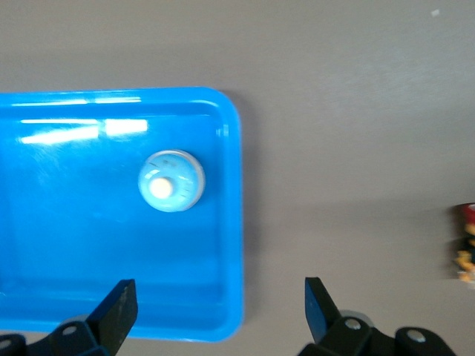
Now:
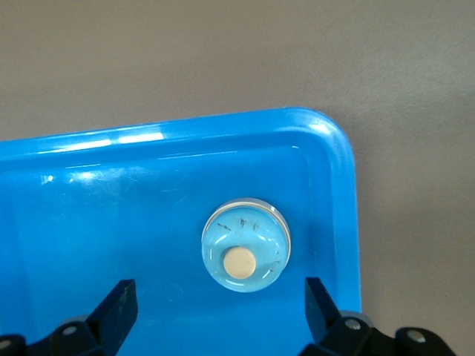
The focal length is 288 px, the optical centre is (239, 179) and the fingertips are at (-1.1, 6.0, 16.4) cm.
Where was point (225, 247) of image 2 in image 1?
[152, 177]
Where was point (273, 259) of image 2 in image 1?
[184, 188]
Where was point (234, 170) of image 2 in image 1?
[167, 129]
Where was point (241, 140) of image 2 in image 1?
[172, 107]
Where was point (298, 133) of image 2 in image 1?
[207, 105]
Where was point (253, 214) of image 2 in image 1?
[174, 158]
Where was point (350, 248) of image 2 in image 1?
[235, 184]
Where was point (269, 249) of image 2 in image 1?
[182, 181]
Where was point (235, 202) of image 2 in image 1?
[165, 150]
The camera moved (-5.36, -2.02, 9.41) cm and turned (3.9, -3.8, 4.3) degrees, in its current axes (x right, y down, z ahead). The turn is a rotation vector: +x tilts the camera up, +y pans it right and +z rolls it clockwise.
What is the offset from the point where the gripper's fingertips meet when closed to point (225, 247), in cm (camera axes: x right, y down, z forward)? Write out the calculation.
Same point in image 1: (152, 177)
Lens distortion: small
With the camera's turn undone = (152, 177) rotated by (-3.9, 3.8, -4.3) degrees = (173, 202)
Parallax in x = 173 - 225 = -52 px
Pixels from centre = 173 - 239 = -66 px
Depth = (focal length × move right - pixels from centre × move ahead) / parallax = (288 × (-5.36) - (-66) × 9.41) / (-52) = (-1543.68 - (-621.06)) / (-52) = -922.62 / (-52) = 17.7 cm
Right of the camera = (x - centre x) × depth / focal length = (225 - 239) × 17.7 / 288 = -0.9 cm
Down from the camera = (y - centre y) × depth / focal length = (247 - 179) × 17.7 / 288 = 4.2 cm
Offset = (right, down, depth) - fingertips = (-0.9, 4.2, 17.7) - (-1.1, 6.0, 16.4) = (0.2, -1.8, 1.3) cm
Between the fingers? no
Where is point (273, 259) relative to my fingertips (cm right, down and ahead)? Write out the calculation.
Same point in image 1: (184, 188)
Lens distortion: small
With the camera's turn undone = (184, 188) rotated by (-3.9, 3.8, -4.3) degrees = (205, 211)
Parallax in x = 205 - 273 = -68 px
Pixels from centre = 205 - 239 = -34 px
Depth = (focal length × move right - pixels from centre × move ahead) / parallax = (288 × (-5.36) - (-34) × 9.41) / (-68) = (-1543.68 - (-319.94)) / (-68) = -1223.74 / (-68) = 18.0 cm
Right of the camera = (x - centre x) × depth / focal length = (273 - 239) × 18.0 / 288 = 2.1 cm
Down from the camera = (y - centre y) × depth / focal length = (259 - 179) × 18.0 / 288 = 5.0 cm
Offset = (right, down, depth) - fingertips = (2.1, 5.0, 18.0) - (-1.1, 6.0, 16.4) = (3.2, -1.0, 1.6) cm
Between the fingers? no
